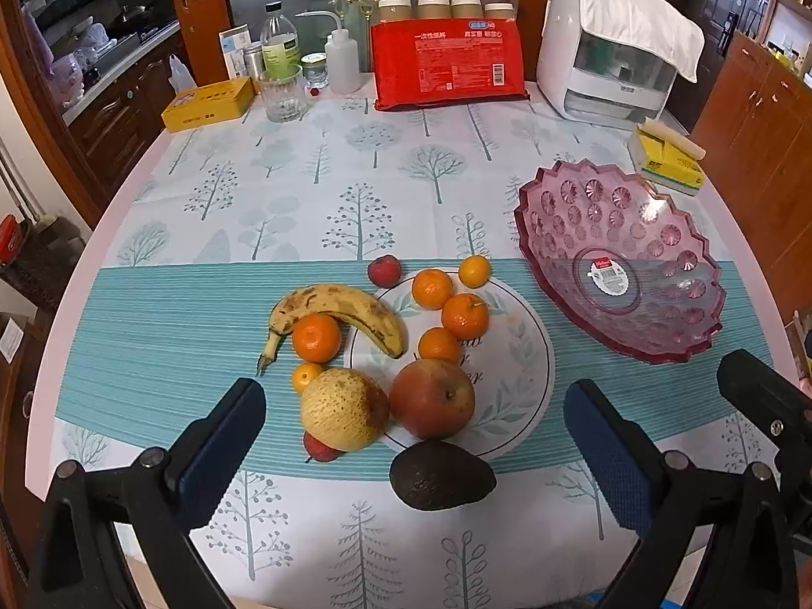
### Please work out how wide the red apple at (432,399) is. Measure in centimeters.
6.7 centimeters

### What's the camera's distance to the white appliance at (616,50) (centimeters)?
44.6 centimeters

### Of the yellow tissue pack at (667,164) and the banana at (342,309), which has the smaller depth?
The banana

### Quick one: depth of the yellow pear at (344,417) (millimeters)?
233 millimeters

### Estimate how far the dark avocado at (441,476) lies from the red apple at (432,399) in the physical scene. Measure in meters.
0.058 meters

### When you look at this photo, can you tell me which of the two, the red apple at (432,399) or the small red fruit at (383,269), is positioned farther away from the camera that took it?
The small red fruit

